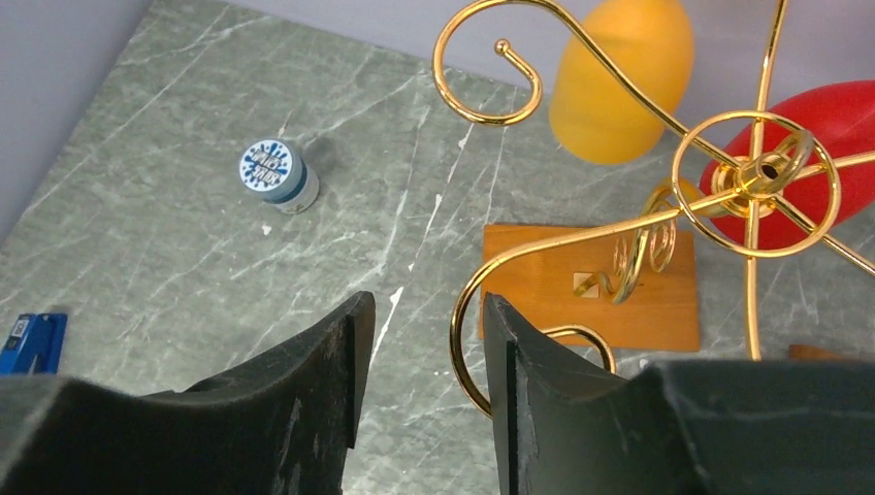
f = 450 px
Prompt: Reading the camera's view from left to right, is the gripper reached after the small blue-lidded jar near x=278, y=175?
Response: Yes

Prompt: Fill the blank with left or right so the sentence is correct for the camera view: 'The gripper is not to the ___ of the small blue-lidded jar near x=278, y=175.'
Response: Left

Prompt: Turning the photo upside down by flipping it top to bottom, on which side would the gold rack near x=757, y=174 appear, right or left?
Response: Right

